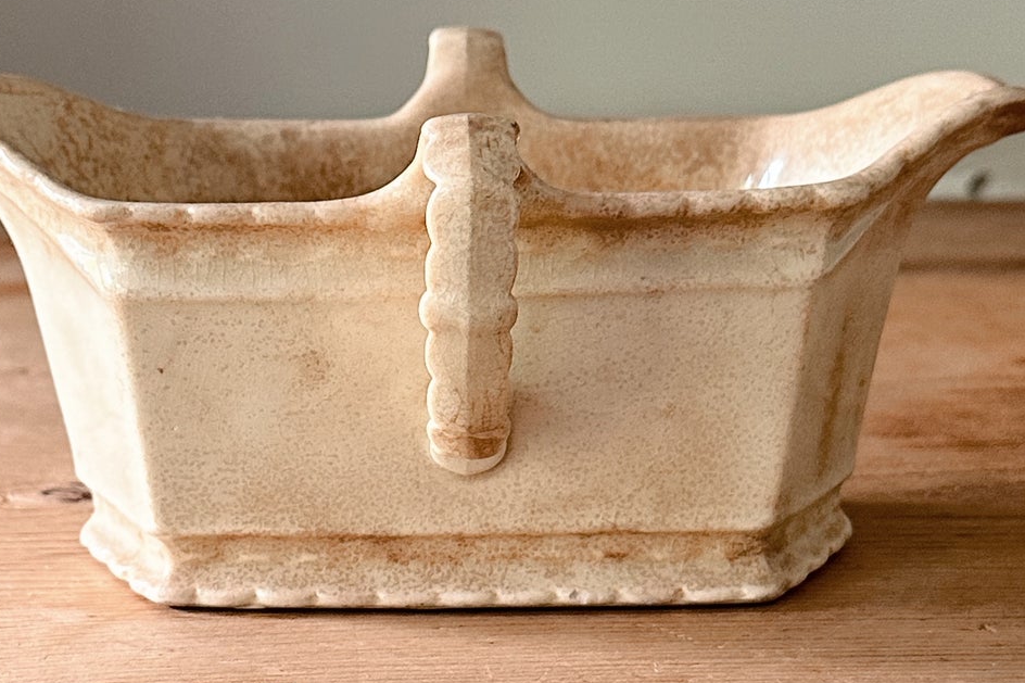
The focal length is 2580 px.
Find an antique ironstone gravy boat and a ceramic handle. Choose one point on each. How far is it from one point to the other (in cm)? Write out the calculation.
Antique ironstone gravy boat: pixel (457, 330), depth ~ 42.1 cm
Ceramic handle: pixel (468, 285), depth ~ 41.5 cm
Offset across the image ~ 0.7 cm
Depth offset = 42.1 - 41.5 = 0.6 cm
Straight-line distance = sqrt(offset across the image**2 + depth offset**2) = sqrt(0.7**2 + 0.6**2) = 0.9 cm
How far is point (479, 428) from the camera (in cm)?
43.5
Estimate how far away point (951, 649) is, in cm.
45.3
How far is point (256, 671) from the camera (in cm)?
44.6
